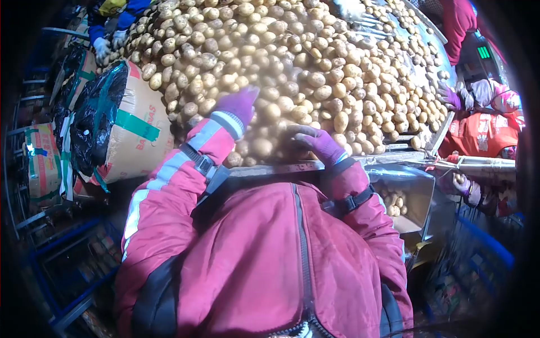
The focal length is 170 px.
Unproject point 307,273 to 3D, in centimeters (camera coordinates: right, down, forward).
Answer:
(4.1, 10.1, 14.6)

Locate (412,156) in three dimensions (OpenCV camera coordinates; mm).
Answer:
(510, -52, 438)

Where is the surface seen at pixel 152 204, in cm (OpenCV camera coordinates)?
(-17.9, 5.2, 22.7)

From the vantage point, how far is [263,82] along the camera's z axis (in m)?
0.451

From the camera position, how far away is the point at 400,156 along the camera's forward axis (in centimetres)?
44.5

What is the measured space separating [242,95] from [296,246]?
0.383 m

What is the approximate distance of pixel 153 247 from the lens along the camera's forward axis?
178 millimetres

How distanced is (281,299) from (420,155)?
64.6cm

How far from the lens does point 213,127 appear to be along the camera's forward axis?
32.4cm

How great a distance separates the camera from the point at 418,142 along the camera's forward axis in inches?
17.61

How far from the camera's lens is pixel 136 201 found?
214 mm

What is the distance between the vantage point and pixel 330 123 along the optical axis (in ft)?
1.531

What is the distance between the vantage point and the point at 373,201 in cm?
32.4

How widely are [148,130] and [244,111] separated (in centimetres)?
27.6

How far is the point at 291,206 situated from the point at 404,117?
523 mm

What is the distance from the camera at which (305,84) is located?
1.450 ft

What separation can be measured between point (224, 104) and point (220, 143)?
0.153 meters

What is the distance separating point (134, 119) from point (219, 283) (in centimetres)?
43.2
